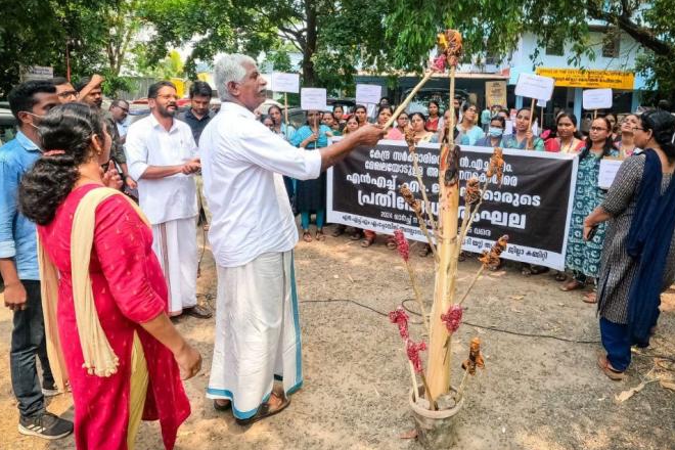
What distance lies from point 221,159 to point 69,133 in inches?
34.6

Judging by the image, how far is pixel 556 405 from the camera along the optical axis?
3206 mm

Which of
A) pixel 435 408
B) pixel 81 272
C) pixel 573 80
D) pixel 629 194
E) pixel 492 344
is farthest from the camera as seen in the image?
pixel 573 80

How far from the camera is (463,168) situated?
5906 millimetres

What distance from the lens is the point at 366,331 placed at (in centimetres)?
433

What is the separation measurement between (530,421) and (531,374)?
584 mm

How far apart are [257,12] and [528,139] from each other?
13.9 meters

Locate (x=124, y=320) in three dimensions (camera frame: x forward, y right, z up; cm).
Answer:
(213, -82, -37)

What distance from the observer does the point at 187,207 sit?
452cm

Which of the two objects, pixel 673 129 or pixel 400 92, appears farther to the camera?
pixel 400 92

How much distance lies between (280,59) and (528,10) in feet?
32.3

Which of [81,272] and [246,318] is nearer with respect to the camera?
[81,272]

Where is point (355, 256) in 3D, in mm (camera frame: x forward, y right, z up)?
(6410, 217, -374)

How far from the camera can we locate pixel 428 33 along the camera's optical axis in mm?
7804

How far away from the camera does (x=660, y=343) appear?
157 inches

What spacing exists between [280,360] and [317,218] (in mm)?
4184

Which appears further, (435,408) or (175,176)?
(175,176)

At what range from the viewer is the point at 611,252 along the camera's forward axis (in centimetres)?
349

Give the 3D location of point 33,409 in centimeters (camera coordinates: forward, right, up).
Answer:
(309, -169, -103)

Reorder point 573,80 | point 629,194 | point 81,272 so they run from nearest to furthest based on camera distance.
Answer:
point 81,272 → point 629,194 → point 573,80

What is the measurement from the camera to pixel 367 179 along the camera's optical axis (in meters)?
6.78

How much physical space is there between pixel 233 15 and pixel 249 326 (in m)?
15.9

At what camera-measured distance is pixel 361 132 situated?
8.77 ft
